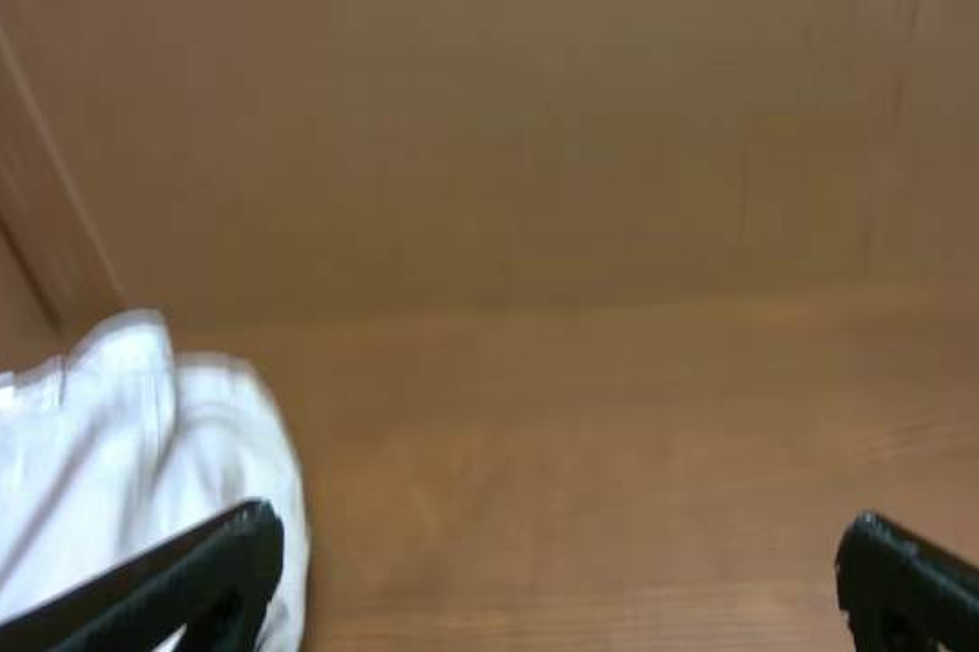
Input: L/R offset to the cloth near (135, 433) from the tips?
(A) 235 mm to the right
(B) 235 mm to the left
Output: B
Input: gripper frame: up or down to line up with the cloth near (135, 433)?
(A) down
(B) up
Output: A
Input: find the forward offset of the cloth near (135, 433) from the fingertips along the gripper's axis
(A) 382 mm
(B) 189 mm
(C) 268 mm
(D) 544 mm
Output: B
